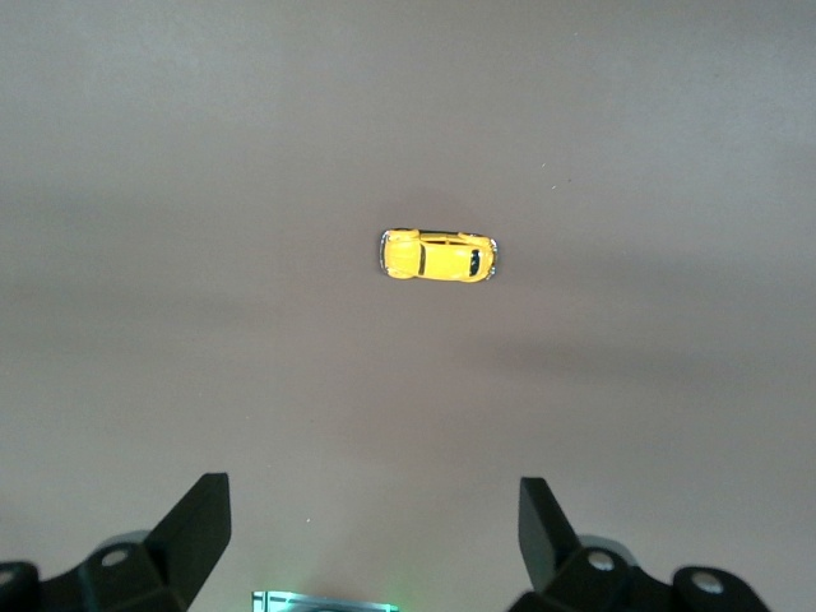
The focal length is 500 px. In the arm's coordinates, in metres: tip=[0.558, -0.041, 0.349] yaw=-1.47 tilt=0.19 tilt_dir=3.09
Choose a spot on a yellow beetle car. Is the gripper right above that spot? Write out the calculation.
Yellow beetle car: pixel (412, 254)
Going straight down, the gripper lands at: (405, 269)
Error right in the image ≈ 0.007 m
Error up in the image ≈ 0.015 m
Image right, in the arm's axes = (cos(yaw), sin(yaw)) = (cos(-1.47), sin(-1.47)) = (0.101, -0.995)
Image up, in the arm's axes = (-sin(yaw), cos(yaw)) = (0.995, 0.101)
Move = error right × image right + error up × image up = 0.007 × (0.101, -0.995) + 0.015 × (0.995, 0.101) = (0.016, -0.005) m
Target = tip + move = (0.558, -0.041) + (0.016, -0.005) = (0.574, -0.046) m
Length of the move = √(0.016² + (-0.005)²) = 0.017 m
Lined up (within 0.02 m)? 0.017 < 0.02, so yes
